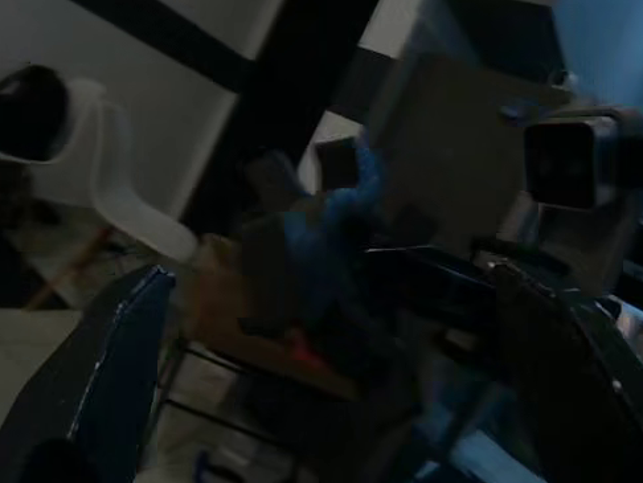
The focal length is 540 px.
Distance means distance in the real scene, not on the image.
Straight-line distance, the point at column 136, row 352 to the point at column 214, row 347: 39 inches.
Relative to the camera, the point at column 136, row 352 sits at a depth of 3 inches.
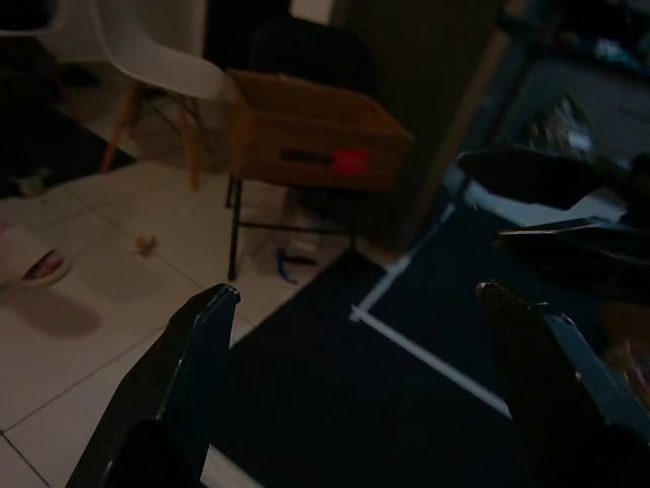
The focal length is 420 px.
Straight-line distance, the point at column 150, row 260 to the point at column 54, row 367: 15 inches.
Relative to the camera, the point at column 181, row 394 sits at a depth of 3 inches.
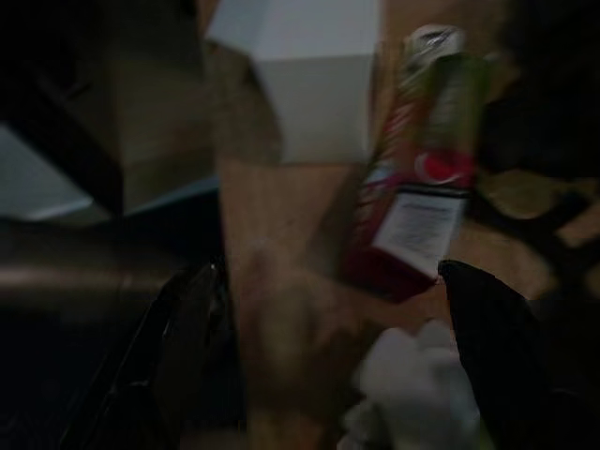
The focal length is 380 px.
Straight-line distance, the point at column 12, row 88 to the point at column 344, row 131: 37 inches.
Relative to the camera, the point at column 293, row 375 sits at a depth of 6 inches.
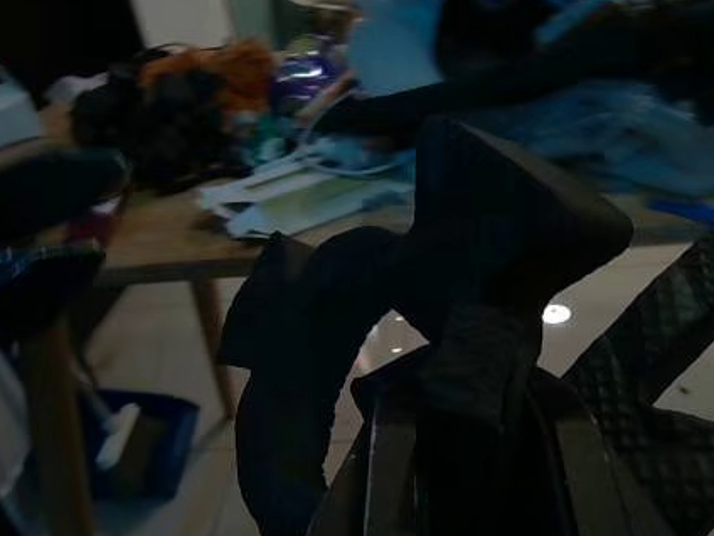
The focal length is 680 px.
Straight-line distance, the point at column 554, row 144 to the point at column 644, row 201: 3 inches.
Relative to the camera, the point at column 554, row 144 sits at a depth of 19 inches.
